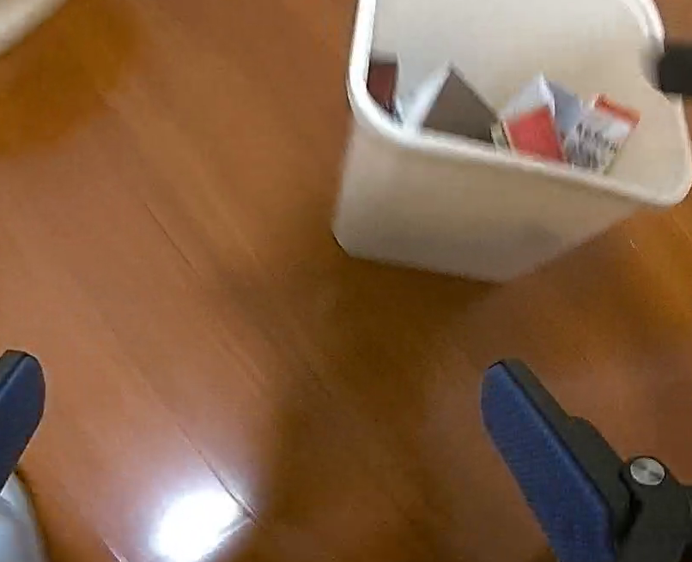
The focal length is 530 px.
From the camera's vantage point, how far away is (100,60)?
0.521m

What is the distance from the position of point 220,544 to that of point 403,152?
1.207ft

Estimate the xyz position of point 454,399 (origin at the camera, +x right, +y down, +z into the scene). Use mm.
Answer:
(105, 113, 489)

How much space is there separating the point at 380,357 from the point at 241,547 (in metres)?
0.217

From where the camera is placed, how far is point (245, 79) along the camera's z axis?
0.540 meters

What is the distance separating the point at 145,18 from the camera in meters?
0.543

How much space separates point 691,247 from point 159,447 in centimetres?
64.9

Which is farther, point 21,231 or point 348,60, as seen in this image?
point 348,60

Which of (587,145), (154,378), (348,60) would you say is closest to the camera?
(587,145)

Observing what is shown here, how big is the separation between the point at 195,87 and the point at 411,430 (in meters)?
0.418

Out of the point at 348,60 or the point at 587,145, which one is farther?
the point at 348,60

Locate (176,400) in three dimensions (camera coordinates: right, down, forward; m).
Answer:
(-0.148, 0.111, 0.451)

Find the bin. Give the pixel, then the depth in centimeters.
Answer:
(464, 218), 36.1 centimeters

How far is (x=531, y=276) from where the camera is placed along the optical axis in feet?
1.741

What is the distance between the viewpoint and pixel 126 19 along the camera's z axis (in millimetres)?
539

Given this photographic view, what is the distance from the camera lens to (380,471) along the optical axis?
0.464m

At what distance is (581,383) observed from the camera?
0.510 meters

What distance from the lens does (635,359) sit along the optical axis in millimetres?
525
